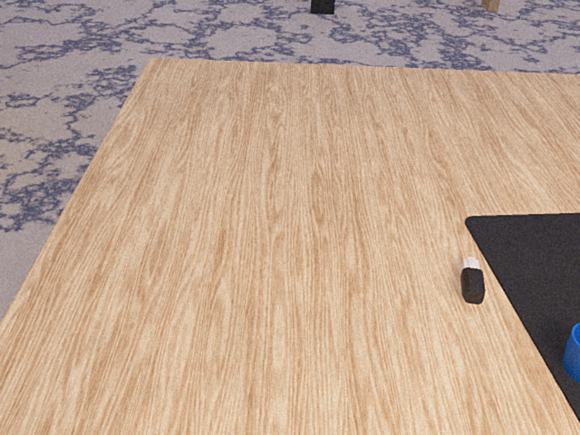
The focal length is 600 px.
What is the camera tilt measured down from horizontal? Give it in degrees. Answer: 35 degrees
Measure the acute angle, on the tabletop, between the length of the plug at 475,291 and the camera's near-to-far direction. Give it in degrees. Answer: 8 degrees
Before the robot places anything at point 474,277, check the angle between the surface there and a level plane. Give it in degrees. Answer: 0 degrees
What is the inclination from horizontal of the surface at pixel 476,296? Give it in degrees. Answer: 88 degrees
